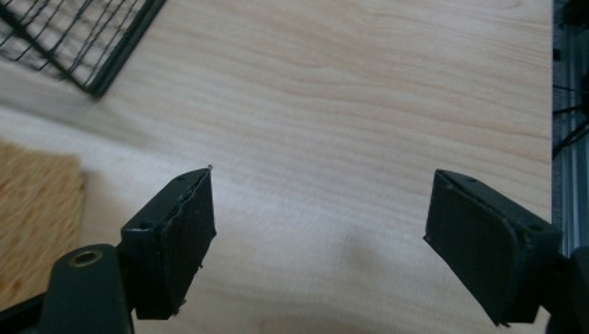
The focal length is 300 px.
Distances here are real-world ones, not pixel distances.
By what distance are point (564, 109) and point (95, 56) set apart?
119.0 centimetres

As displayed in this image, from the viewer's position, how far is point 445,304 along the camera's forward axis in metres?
0.129

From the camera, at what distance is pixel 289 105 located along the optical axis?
0.157 metres

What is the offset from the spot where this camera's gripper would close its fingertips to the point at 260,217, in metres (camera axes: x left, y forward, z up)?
(0.024, 0.024, -0.016)

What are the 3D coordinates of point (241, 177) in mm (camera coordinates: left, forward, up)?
(25, 142, -5)

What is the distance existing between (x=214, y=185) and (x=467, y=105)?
0.459ft

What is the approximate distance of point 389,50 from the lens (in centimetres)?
17.2

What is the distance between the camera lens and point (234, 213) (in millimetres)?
136

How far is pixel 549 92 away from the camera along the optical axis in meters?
0.170

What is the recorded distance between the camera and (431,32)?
0.179 m

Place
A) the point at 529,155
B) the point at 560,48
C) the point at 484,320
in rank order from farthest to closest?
the point at 560,48
the point at 529,155
the point at 484,320

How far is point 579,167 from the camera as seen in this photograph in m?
0.842

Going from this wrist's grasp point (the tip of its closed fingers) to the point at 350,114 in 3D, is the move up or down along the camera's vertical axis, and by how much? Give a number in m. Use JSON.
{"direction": "up", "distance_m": 0.033}

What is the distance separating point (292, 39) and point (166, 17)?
0.240ft

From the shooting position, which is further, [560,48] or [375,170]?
[560,48]

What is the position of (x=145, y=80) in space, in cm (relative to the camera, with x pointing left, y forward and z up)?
(7.8, 15.7, 4.5)

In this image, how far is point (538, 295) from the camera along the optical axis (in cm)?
6.6

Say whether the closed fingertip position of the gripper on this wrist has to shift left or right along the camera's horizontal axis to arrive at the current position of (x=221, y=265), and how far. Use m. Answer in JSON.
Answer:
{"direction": "left", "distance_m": 0.040}

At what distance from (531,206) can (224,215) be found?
148 mm

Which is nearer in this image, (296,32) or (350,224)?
(350,224)

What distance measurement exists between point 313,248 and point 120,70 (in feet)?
0.440

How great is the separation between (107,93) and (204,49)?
55 millimetres

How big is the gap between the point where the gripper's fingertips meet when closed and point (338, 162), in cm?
3.9

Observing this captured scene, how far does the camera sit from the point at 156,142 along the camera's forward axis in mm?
146

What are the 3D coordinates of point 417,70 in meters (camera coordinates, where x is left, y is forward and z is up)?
(-0.069, 0.169, 0.054)

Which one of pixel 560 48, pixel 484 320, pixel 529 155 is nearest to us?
pixel 484 320

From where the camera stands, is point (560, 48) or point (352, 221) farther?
point (560, 48)
